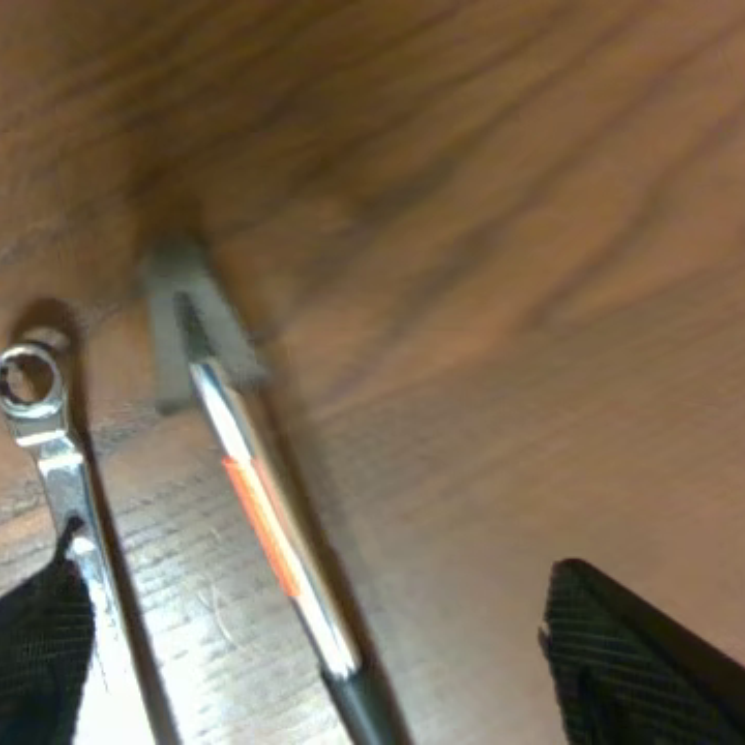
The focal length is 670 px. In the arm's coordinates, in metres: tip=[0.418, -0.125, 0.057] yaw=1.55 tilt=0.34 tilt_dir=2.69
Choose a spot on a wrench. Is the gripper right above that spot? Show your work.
Wrench: at (116, 683)
Spot straight below the gripper: (279, 499)
Gap right in the picture ≈ -0.039 m
Gap up in the picture ≈ -0.051 m
Picture right, in the arm's axes = (cos(yaw), sin(yaw)) = (cos(1.55), sin(1.55)) = (0.021, 1.000)
Picture up, in the arm's axes = (-sin(yaw), cos(yaw)) = (-1.000, 0.021)
Move = gap right × picture right + gap up × picture up = -0.039 × (0.021, 1.000) + (-0.051) × (-1.000, 0.021) = (0.050, -0.040) m
Goal = tip + move = (0.418, -0.125) + (0.050, -0.040) = (0.468, -0.165) m
Length of the move = √(0.050² + (-0.040)²) = 0.064 m
Lined up (within 0.02 m)? 0.064 ≥ 0.02, so no
